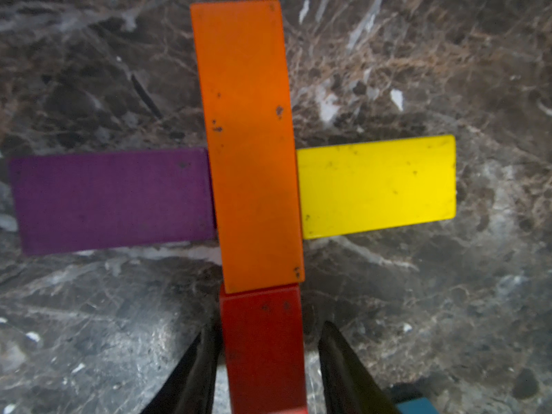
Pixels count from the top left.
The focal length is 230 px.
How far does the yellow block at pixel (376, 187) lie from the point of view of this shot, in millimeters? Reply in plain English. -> It's about 85 mm away.
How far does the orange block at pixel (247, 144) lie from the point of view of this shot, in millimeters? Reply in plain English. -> It's about 76 mm away.
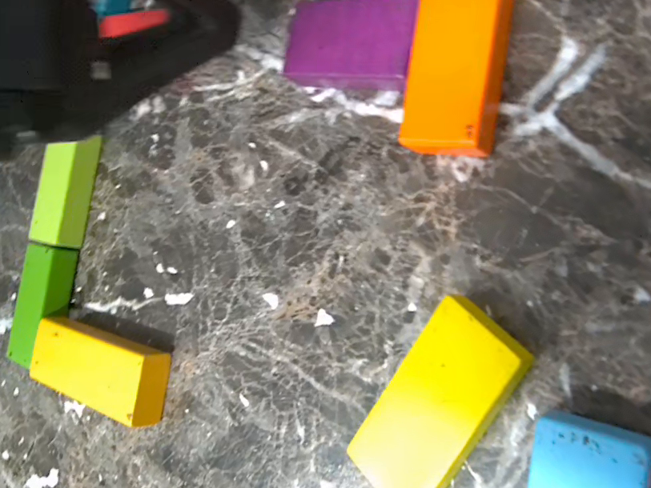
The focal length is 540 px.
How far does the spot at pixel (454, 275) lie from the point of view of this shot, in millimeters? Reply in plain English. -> It's about 178 mm away.
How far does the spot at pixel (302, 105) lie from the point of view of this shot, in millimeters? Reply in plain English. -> It's about 228 mm away.
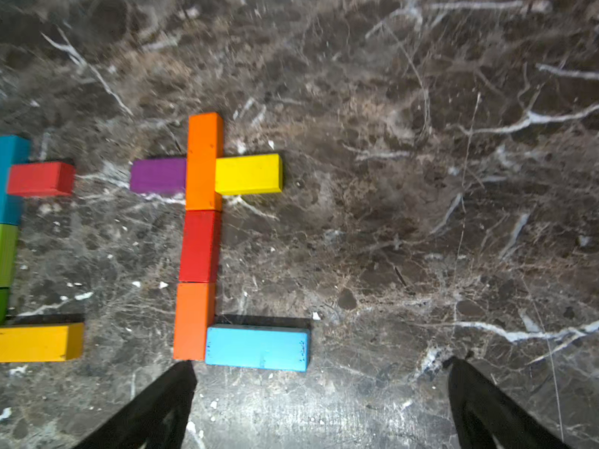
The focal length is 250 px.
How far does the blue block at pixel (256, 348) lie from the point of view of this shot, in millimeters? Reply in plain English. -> It's about 209 mm away.
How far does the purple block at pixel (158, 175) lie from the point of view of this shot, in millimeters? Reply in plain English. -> It's about 253 mm away.
